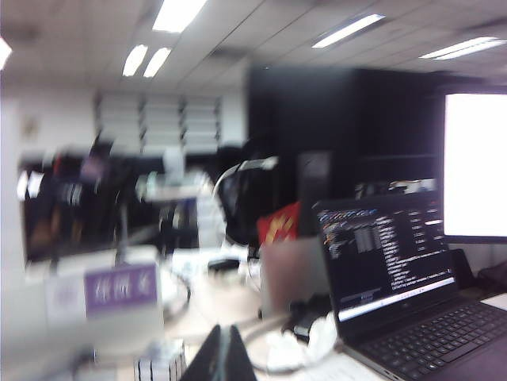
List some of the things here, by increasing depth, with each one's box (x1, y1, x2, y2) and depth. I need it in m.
crumpled white tissue: [266, 312, 337, 371]; 0.613 m
purple sign: [85, 264, 157, 317]; 0.639 m
black laptop: [314, 192, 507, 381]; 0.679 m
computer monitor: [443, 87, 507, 243]; 0.779 m
red bag: [257, 202, 300, 244]; 0.836 m
black office chair: [215, 139, 280, 252]; 0.943 m

